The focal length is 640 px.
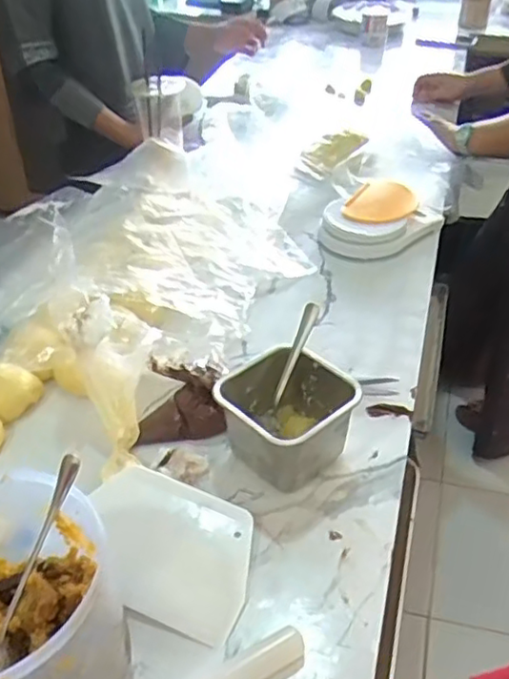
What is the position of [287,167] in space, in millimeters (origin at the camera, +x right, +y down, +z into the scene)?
(59, -296, 1154)

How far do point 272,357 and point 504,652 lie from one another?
1075 millimetres

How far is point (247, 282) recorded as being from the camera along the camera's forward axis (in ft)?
3.022

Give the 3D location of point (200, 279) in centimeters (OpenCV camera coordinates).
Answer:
(-7.3, -7.9, 89.7)

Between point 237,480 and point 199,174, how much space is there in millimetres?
566

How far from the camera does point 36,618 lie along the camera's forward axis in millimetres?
454

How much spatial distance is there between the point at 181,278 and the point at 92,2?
0.651 meters

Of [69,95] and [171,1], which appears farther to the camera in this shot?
[171,1]

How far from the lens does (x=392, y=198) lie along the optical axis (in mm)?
1062

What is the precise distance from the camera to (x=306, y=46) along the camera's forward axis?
195.0 centimetres

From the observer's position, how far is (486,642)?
4.356ft

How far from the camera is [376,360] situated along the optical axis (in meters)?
0.785

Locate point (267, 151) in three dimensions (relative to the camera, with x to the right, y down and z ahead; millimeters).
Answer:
(25, -331, 1184)

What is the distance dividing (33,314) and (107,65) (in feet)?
2.270

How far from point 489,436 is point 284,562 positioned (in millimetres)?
1368

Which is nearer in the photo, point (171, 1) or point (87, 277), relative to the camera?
point (87, 277)

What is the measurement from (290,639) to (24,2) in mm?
1122

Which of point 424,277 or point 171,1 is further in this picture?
point 171,1

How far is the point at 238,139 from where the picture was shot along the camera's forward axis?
111.8 centimetres

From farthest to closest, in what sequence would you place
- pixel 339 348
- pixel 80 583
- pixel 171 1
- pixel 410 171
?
pixel 171 1, pixel 410 171, pixel 339 348, pixel 80 583

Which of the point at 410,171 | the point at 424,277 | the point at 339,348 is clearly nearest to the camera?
the point at 339,348

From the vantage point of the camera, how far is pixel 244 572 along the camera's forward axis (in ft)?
1.824

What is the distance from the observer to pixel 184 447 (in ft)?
2.172
